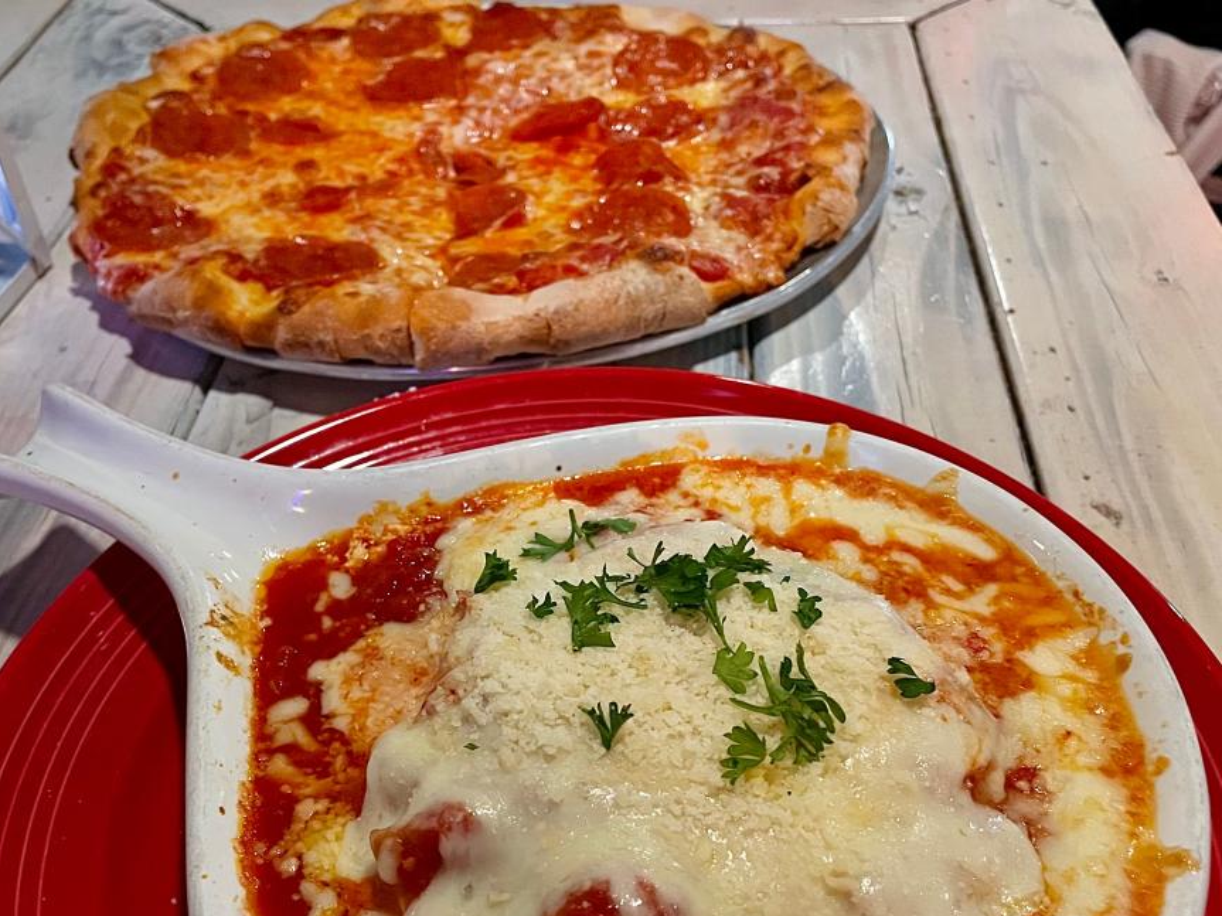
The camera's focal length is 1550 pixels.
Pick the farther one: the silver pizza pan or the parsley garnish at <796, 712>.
The silver pizza pan.
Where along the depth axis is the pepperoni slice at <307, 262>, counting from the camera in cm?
58 cm.
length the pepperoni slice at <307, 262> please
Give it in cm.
5 cm.
